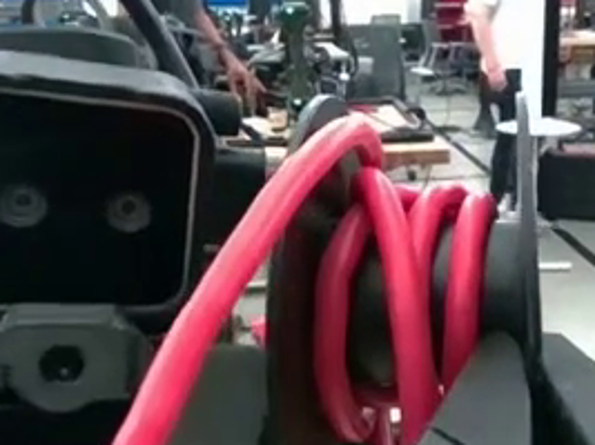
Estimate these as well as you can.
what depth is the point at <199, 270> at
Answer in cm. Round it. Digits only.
16

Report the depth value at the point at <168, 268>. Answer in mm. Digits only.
159

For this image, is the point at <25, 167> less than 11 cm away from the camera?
No

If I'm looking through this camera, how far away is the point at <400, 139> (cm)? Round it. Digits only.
228

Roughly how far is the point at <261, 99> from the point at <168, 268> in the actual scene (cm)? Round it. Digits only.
256

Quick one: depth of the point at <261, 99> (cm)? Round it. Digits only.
268

